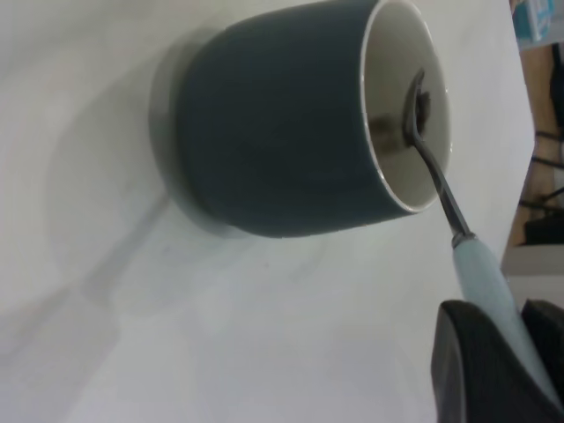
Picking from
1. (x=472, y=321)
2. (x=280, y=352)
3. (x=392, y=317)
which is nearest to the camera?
(x=472, y=321)

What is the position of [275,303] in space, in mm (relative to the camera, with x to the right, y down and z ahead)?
(-6, 44, 273)

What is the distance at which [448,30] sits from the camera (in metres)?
0.522

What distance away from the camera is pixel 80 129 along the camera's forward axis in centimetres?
19.2

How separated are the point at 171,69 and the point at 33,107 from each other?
0.215 ft

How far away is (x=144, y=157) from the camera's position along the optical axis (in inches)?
8.40

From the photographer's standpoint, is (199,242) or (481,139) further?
(481,139)

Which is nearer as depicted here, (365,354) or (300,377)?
(300,377)

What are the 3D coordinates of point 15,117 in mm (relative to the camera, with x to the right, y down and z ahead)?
(-87, -32, 174)

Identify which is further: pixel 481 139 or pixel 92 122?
pixel 481 139

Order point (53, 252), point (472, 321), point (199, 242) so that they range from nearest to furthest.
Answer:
point (472, 321), point (53, 252), point (199, 242)

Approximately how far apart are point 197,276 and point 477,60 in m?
0.481

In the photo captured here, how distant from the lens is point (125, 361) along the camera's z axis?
7.89 inches

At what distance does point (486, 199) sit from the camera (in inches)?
23.29

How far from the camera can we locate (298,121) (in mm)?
184

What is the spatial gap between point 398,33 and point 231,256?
0.394ft

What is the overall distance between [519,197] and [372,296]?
0.439 m

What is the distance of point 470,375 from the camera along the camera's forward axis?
8.8 centimetres

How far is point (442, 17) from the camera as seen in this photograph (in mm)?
509

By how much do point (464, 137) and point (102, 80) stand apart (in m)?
0.422

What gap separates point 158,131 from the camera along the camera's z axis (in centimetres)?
21.9

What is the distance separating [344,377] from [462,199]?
0.274 metres

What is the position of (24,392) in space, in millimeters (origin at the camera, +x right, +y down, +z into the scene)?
(-82, 55, 170)
